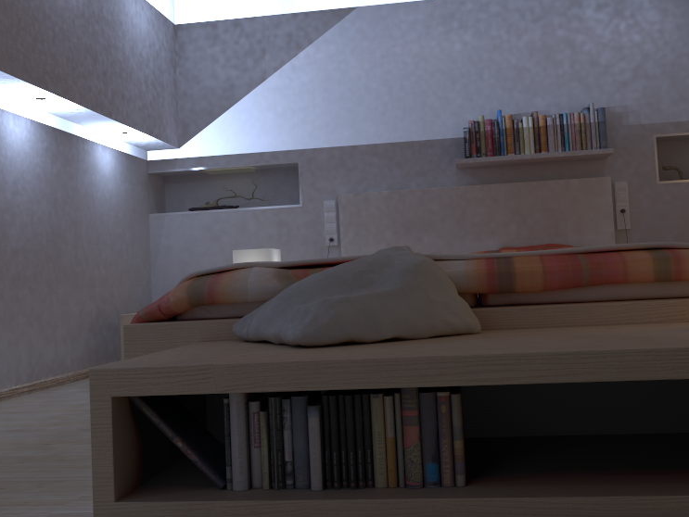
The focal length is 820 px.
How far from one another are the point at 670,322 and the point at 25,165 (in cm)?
306

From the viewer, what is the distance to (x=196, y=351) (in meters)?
1.87

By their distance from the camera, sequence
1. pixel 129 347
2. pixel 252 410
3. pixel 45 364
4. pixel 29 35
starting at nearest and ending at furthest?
1. pixel 252 410
2. pixel 129 347
3. pixel 29 35
4. pixel 45 364

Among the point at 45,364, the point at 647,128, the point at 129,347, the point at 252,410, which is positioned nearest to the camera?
the point at 252,410

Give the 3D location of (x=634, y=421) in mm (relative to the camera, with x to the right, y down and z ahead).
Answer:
(681, 381, 1939)

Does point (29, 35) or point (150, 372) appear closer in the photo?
point (150, 372)

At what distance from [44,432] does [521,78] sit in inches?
140

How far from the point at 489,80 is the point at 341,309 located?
11.8 feet

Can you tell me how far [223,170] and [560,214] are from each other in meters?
2.19

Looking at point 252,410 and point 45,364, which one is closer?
point 252,410

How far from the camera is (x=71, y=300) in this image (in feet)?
14.2

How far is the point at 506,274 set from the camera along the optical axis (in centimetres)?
216

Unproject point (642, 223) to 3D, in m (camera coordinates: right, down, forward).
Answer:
(1.80, -0.21, 4.94)

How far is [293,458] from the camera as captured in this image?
159 cm

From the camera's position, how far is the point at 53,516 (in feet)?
5.55

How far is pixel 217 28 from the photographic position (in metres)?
5.38

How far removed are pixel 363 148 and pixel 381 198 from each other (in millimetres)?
368

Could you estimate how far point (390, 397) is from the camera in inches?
61.4

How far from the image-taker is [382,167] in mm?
5189

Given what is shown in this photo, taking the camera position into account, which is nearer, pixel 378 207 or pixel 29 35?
pixel 29 35

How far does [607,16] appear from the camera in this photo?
16.4ft

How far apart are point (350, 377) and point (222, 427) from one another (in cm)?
71

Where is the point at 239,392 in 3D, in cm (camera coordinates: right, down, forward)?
(-19, 25, 152)
